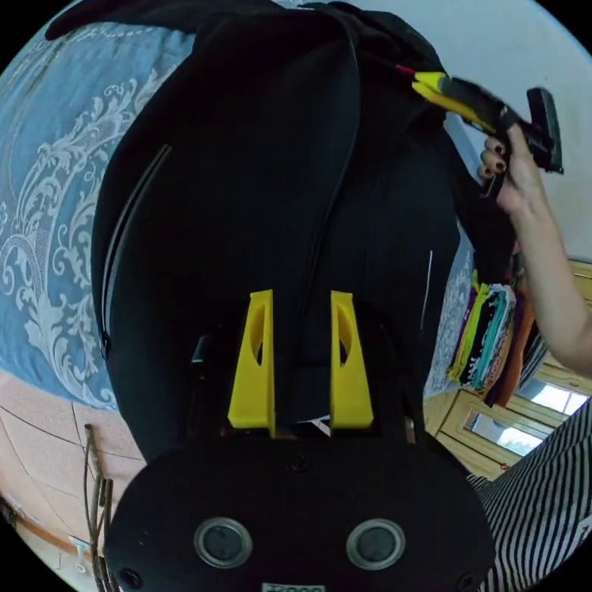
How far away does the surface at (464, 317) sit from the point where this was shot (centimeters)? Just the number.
59.8
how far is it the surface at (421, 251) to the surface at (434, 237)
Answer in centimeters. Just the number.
5.8
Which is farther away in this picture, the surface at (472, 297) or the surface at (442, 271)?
surface at (472, 297)
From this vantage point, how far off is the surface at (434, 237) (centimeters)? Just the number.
35.3
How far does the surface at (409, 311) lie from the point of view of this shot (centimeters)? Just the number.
34.6
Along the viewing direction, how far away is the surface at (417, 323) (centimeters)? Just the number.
36.8
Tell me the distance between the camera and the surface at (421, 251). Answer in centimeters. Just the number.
33.8
